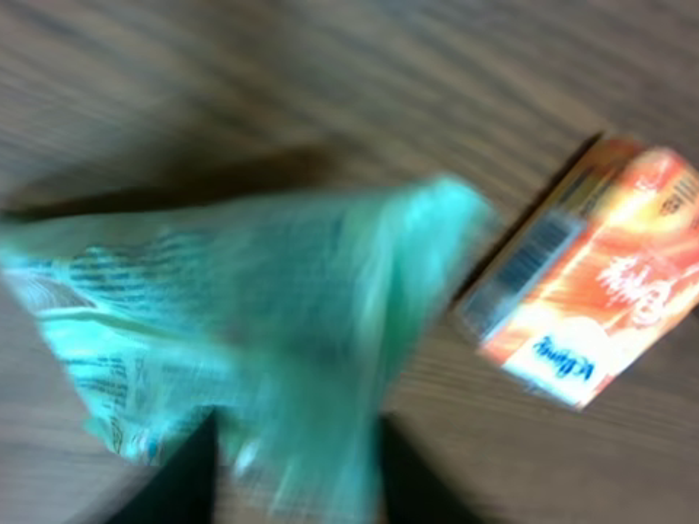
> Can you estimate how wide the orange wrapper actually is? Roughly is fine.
7 cm.
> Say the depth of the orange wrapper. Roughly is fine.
13 cm.
